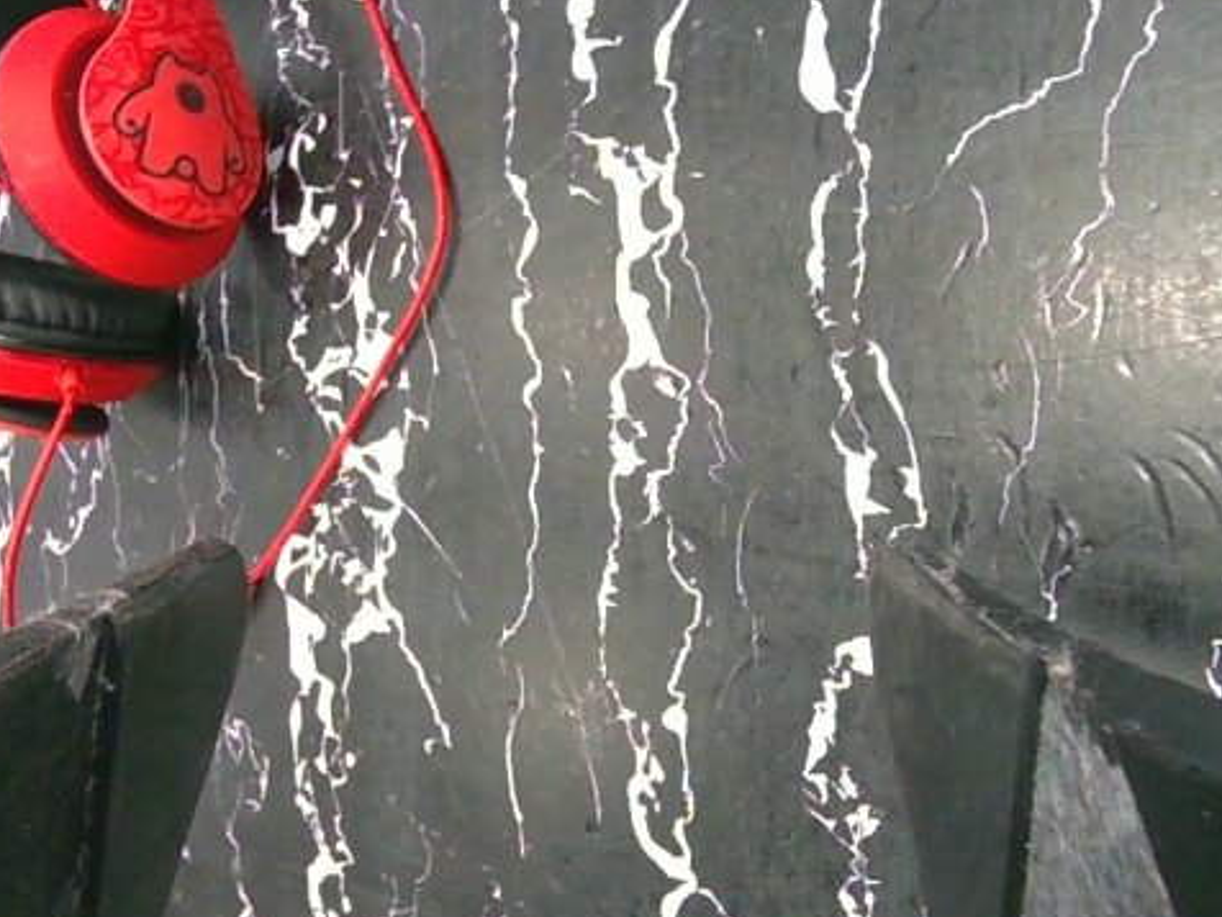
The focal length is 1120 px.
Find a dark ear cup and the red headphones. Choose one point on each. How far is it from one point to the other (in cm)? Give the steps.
Dark ear cup: at (3, 299), depth ≈ 33.2 cm
Red headphones: at (88, 106), depth ≈ 31.5 cm
Offset across the image ≈ 6.2 cm
Depth offset = 33.2 − 31.5 = 1.7 cm
Total distance = √(offset across the image² + depth offset²) = √(6.2² + 1.7²) = 6.4 cm
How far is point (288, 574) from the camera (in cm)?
37.1
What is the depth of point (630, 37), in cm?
29.5
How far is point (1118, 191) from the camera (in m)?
0.230
